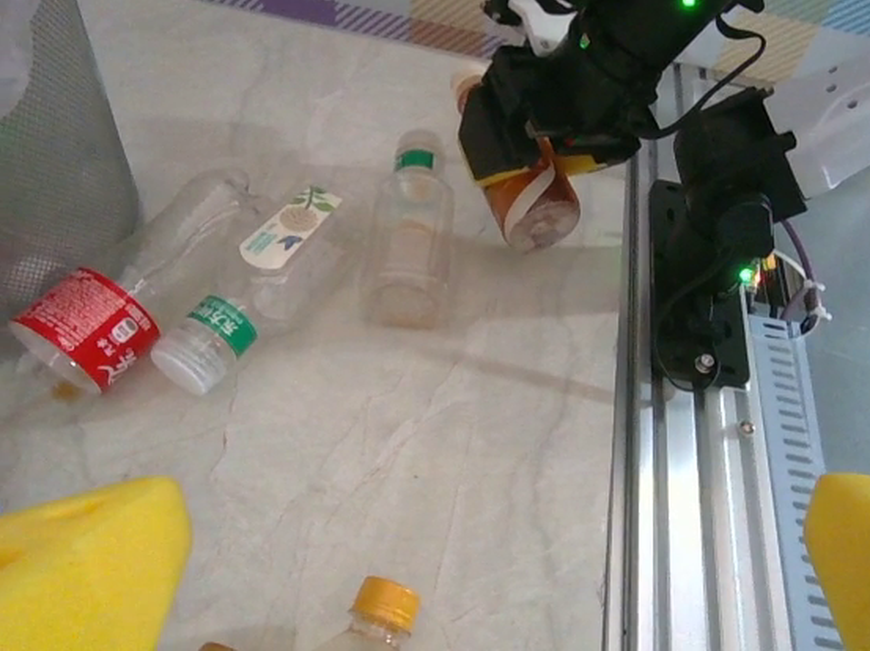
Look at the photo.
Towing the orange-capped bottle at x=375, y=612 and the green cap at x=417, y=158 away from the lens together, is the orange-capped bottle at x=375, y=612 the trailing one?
yes
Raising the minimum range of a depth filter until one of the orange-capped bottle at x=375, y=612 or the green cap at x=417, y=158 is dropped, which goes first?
the orange-capped bottle
